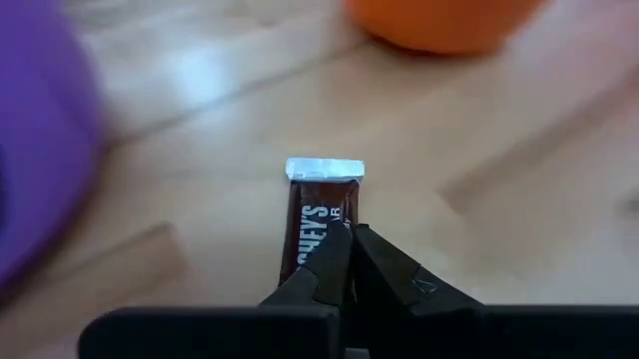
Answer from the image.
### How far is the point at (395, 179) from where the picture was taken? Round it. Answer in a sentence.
The point at (395, 179) is at a depth of 13 centimetres.

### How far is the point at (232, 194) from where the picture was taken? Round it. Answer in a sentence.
The point at (232, 194) is at a depth of 12 centimetres.

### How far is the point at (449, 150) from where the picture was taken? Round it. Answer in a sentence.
The point at (449, 150) is at a depth of 14 centimetres.

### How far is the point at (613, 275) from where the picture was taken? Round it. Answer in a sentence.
The point at (613, 275) is at a depth of 11 centimetres.

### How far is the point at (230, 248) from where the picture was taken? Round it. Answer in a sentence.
The point at (230, 248) is at a depth of 11 centimetres.

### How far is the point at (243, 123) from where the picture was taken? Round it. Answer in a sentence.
The point at (243, 123) is at a depth of 14 centimetres.

